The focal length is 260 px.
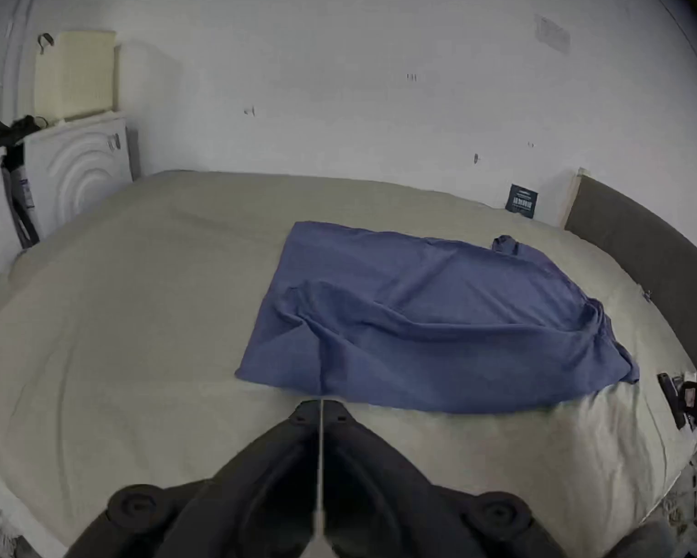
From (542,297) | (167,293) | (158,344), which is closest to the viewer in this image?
(158,344)

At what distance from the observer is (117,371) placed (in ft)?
0.595

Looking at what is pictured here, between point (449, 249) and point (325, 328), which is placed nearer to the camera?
point (325, 328)

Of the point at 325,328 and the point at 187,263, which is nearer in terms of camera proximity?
the point at 325,328

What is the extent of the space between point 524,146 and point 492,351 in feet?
3.813

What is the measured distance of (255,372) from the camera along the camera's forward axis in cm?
21.8

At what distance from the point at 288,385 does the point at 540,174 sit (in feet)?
4.574

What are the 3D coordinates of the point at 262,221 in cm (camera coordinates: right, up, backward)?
(-17.2, 11.8, -49.5)

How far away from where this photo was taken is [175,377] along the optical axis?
0.196 metres

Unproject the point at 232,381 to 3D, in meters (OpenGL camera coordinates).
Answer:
(-0.105, -0.093, -0.208)

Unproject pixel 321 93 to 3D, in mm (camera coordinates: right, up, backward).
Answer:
(-89, 734, -859)

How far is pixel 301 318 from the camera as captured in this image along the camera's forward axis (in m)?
0.275

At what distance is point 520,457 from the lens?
16.9 centimetres

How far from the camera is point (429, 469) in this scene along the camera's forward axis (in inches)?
6.45

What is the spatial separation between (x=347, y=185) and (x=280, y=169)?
1.164 ft

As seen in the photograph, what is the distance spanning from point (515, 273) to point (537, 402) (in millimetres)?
288

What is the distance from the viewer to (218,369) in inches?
8.44

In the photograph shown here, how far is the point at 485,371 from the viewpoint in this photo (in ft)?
0.762

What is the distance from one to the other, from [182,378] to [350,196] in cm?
66.1

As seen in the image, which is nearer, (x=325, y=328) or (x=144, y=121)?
(x=325, y=328)

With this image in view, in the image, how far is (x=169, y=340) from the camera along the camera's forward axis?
0.227 metres

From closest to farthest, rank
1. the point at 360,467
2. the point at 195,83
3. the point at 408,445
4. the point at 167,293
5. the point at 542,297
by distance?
the point at 360,467
the point at 408,445
the point at 167,293
the point at 542,297
the point at 195,83

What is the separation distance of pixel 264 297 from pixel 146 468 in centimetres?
22.6
